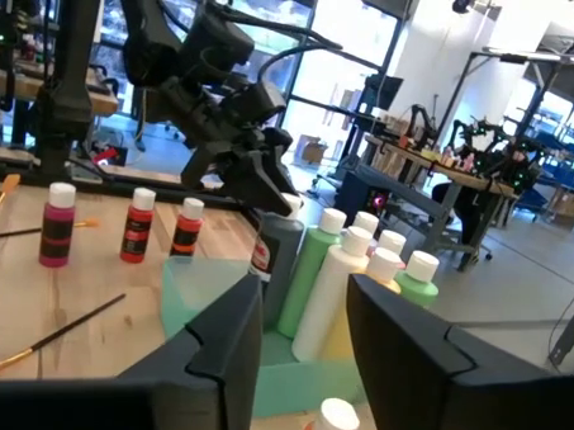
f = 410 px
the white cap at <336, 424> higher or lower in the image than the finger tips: lower
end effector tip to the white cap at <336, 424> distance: 0.188 m
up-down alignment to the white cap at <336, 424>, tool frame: 0.154 m down
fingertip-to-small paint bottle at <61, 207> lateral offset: 0.254 m left
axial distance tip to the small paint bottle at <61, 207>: 0.350 m
